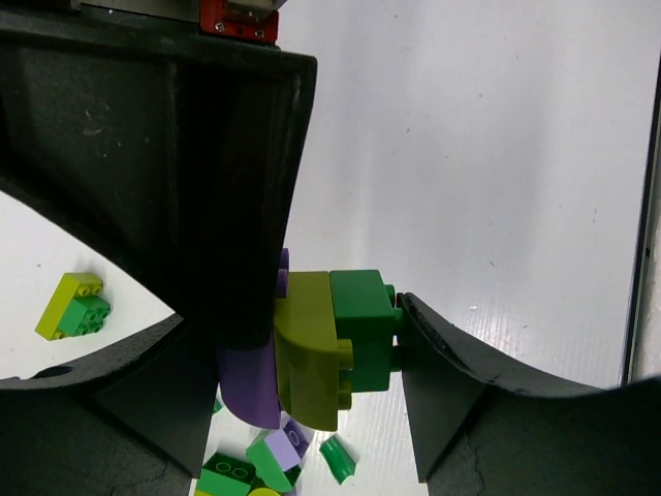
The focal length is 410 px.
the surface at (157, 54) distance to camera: 0.066 meters.
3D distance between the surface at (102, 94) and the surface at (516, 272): 0.334 meters.
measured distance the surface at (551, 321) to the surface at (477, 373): 0.300 meters.
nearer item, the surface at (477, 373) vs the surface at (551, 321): The surface at (477, 373).
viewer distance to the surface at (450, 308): 0.345 meters.
